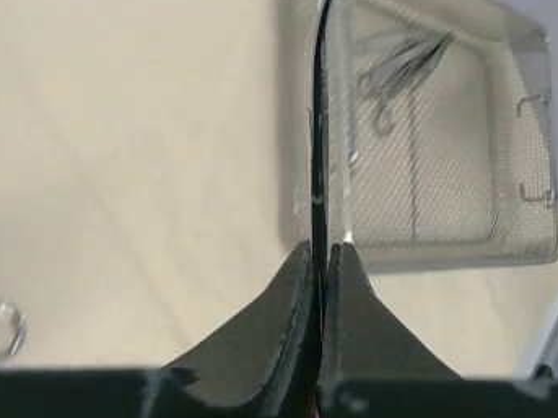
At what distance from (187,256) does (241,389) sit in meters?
0.342

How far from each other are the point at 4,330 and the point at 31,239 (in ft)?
0.152

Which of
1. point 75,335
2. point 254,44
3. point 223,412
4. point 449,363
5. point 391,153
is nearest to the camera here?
point 223,412

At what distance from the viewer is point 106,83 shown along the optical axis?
37.6cm

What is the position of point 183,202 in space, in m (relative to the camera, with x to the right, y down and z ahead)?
(-0.058, -0.004, 0.407)

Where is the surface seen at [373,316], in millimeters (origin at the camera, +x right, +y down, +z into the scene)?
(14, 16, 96)

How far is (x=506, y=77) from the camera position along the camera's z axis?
682 mm

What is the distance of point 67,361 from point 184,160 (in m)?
0.135

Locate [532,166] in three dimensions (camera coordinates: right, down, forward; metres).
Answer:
(0.272, -0.045, 0.659)

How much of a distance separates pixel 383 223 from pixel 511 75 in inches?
10.65

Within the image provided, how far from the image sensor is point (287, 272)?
0.401 ft

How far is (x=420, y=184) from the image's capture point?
1.912 ft

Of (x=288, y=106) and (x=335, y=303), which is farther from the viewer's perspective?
(x=288, y=106)

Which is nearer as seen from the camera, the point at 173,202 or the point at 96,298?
the point at 96,298

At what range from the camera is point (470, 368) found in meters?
0.624

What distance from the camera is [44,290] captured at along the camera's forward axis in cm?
34.7

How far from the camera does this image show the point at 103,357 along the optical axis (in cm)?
36.6

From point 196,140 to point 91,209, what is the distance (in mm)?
83

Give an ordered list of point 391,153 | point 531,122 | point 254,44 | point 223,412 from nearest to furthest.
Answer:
point 223,412 < point 254,44 < point 391,153 < point 531,122

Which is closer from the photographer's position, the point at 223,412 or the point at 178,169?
the point at 223,412

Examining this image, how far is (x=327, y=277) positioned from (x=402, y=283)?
45.4cm

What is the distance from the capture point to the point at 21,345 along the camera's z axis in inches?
13.28

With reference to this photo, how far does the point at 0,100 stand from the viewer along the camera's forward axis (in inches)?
13.22
